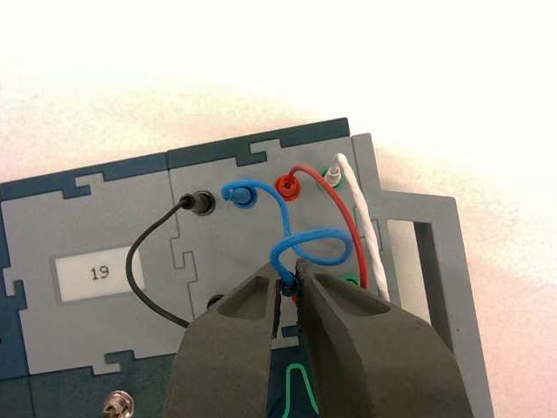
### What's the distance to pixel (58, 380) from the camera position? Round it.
About 20 centimetres from the camera.

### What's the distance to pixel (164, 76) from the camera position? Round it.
About 24 centimetres from the camera.

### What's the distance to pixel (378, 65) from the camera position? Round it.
About 25 centimetres from the camera.

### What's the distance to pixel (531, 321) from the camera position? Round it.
About 27 centimetres from the camera.

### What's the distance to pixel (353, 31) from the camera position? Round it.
About 24 centimetres from the camera.

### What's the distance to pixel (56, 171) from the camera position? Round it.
About 24 centimetres from the camera.

